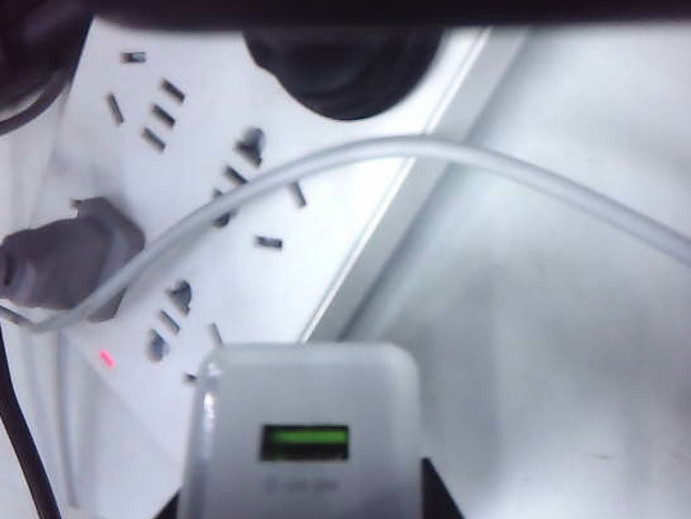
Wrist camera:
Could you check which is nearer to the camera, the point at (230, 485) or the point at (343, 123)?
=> The point at (230, 485)
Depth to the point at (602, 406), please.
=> 11.9 cm
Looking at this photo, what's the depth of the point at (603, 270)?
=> 11.6 cm
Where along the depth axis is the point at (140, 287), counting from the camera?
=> 14.5 cm
